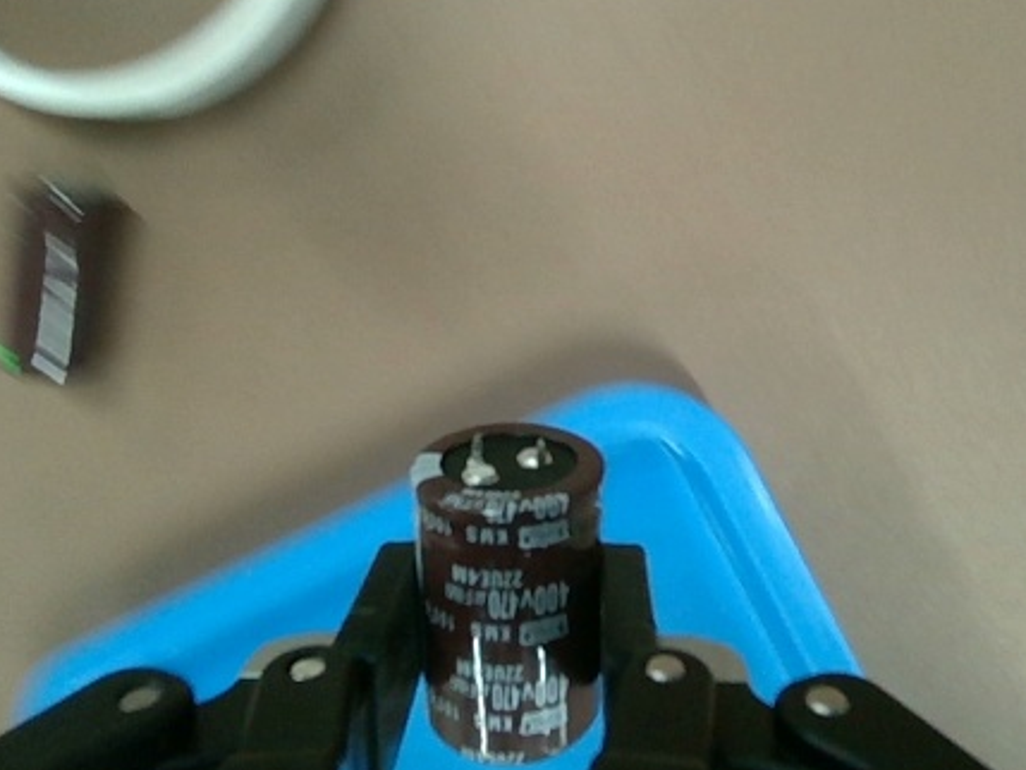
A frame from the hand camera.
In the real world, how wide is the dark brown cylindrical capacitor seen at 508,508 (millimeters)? I'd put it at 27 millimeters.
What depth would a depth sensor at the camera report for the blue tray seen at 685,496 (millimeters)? 304 millimeters or so.
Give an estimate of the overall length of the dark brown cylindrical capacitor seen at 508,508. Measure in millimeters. Roughly 52 millimeters at its longest.
